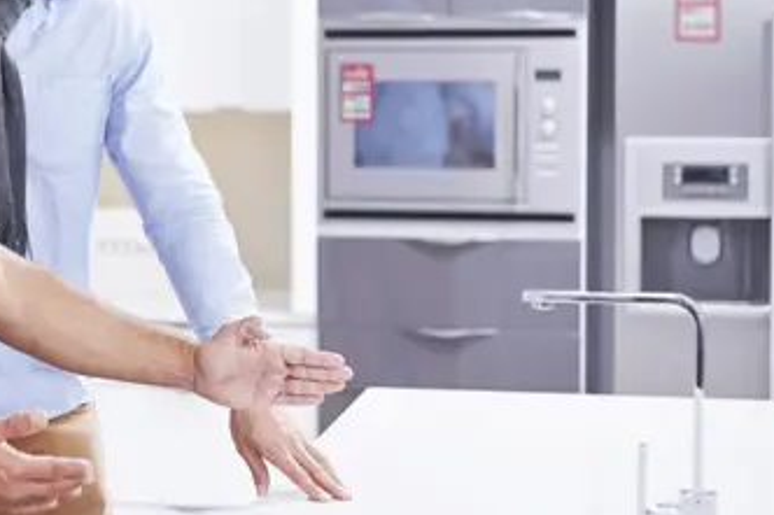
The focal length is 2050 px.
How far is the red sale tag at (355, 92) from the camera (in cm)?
447.3
